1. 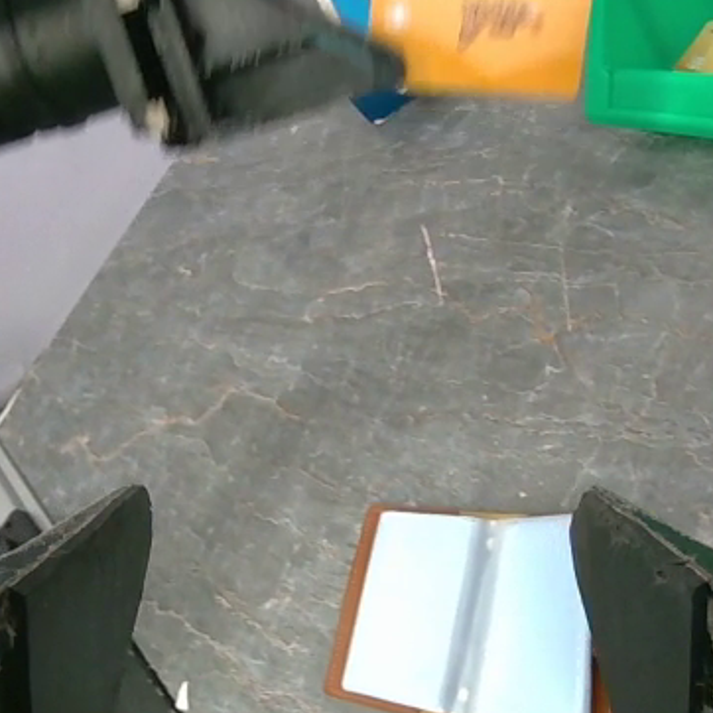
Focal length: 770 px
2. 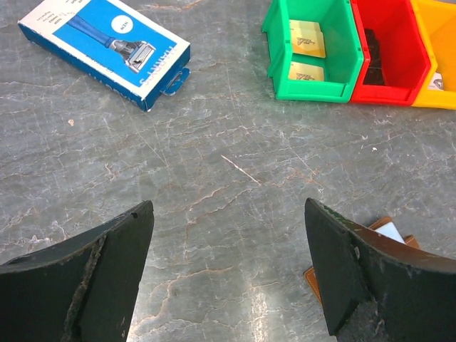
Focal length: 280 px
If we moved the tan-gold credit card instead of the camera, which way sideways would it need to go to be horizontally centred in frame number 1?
left
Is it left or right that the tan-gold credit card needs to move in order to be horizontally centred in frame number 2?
left
